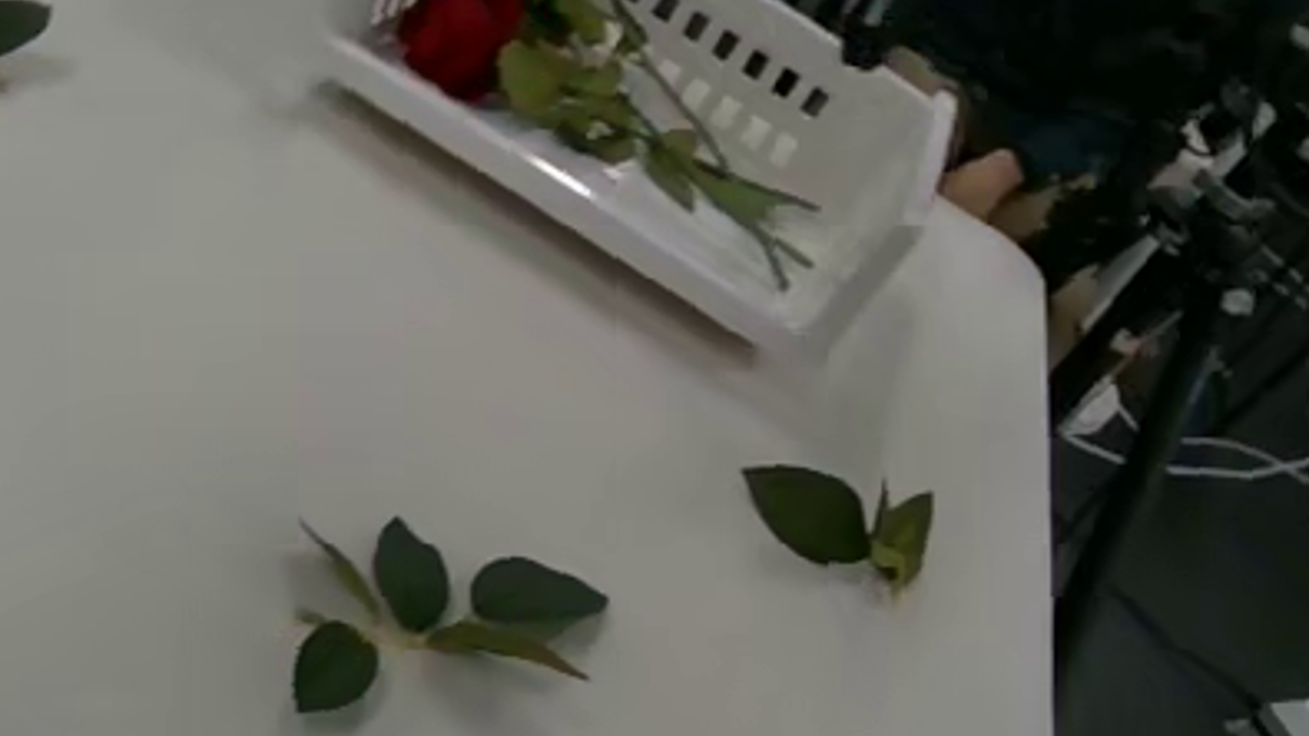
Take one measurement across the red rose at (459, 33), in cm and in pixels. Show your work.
Actual size ≈ 6.4 cm
Edges: (411, 10), (501, 53)
Apparent size = √((501 - 411)² + (53 - 10)²) = 100 px
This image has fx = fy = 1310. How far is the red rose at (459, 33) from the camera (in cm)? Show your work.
Distance from the camera = focal length · actual size / apparent size = 1310 · 6.4 / 100 = 83.8 cm
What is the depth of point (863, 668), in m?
0.607
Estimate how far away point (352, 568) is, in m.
0.504
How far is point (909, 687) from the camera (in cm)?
61.0
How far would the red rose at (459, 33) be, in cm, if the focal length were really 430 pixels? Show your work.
Distance from the camera = focal length · actual size / apparent size = 430 · 6.4 / 100 = 27.5 cm
